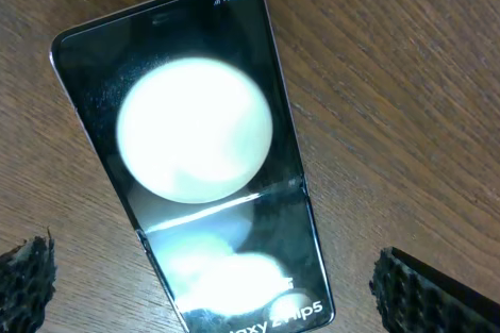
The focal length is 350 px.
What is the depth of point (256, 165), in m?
0.135
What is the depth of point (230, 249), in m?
0.146
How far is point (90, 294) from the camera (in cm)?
15.8
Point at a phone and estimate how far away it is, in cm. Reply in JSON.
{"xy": [169, 70], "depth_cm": 11.8}
